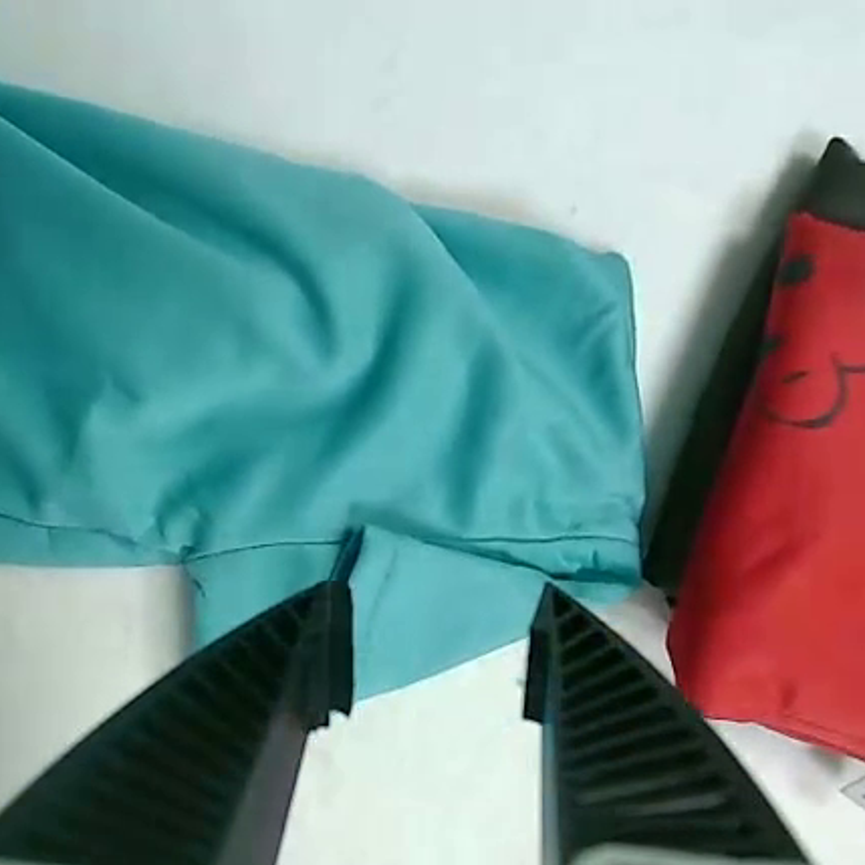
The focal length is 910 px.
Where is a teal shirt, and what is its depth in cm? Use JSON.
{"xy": [164, 343], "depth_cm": 24.7}
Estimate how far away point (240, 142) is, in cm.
26.6
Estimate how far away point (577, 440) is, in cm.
26.2
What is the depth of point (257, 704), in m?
0.11
